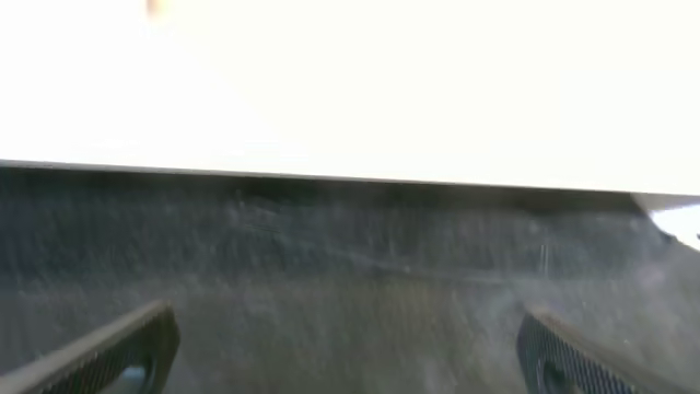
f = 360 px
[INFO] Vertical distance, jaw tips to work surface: 0.15m
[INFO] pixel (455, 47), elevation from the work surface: 0.08m
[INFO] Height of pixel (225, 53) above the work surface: 0.08m
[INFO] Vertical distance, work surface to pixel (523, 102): 0.08m
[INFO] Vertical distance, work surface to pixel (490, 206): 0.00m
